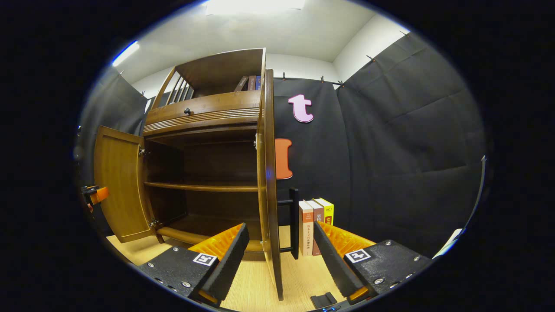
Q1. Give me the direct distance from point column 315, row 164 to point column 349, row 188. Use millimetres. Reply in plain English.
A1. The 3D distance between point column 315, row 164 and point column 349, row 188 comes to 376 millimetres.

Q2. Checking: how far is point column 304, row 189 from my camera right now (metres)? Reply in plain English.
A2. Looking through the camera, point column 304, row 189 is about 1.001 metres away.

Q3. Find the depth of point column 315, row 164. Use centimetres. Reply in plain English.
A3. Looking through the camera, point column 315, row 164 is about 102.3 centimetres away.

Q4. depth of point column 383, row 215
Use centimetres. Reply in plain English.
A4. The distance from the camera to point column 383, row 215 is 65.2 centimetres.

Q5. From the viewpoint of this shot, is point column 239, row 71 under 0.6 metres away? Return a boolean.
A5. False

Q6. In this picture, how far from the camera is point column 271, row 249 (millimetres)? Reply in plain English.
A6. The distance from the camera to point column 271, row 249 is 144 millimetres.

